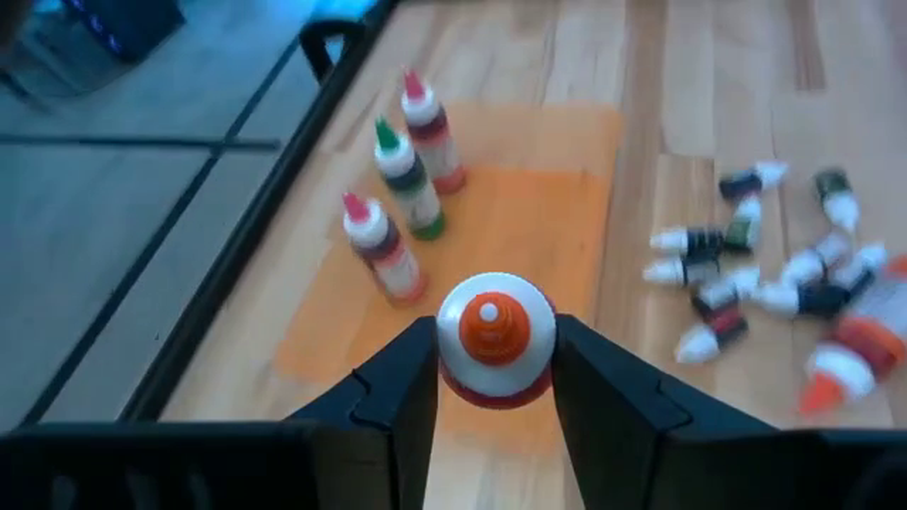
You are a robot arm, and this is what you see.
If fog creeps into the image from the top edge, which of the pink-tipped red bottle at pixel (423, 111) or the orange bottle at pixel (855, 360) is swallowed first?
the pink-tipped red bottle

In a left-right flipped copy of this picture, which side would the pink-tipped red bottle at pixel (423, 111) be on relative to the orange bottle at pixel (855, 360), right or left?
right

Would it be a mistake to say the orange bottle at pixel (855, 360) is farther from the camera than the pink-tipped red bottle at pixel (423, 111)?
yes

Compared with the spot now at the image centre, does the orange bottle at pixel (855, 360) slip out of the picture later or earlier when the camera turns right?
later

